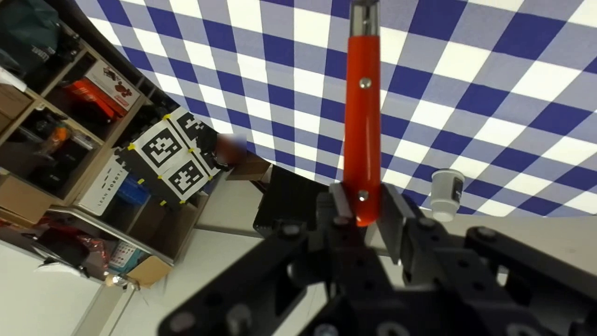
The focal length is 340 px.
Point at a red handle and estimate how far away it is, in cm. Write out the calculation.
Position in the image: (361, 119)
Edge pixels: (345, 130), (379, 130)
Apparent size = 379 − 345 = 34 px
Real size ≈ 1.6 cm
Distance from the camera = focal length × real size / apparent size = 340 × 1.6 / 34 = 16.0 cm
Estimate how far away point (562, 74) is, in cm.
33.2
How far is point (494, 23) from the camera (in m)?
0.31
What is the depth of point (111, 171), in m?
2.00
